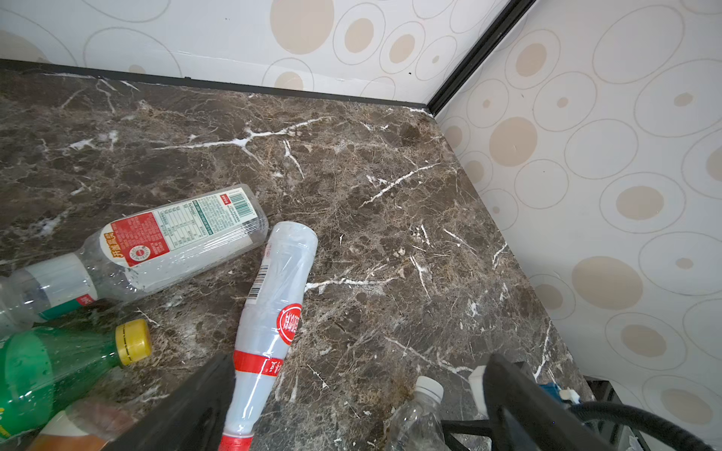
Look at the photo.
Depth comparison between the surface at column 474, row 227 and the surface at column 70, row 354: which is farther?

the surface at column 474, row 227

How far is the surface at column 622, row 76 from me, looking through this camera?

444 millimeters

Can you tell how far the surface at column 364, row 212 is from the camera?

417 millimeters

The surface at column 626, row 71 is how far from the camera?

439 millimeters

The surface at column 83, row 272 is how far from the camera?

193 millimeters

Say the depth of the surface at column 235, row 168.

342 millimeters

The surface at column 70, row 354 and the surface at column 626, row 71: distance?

792 millimeters

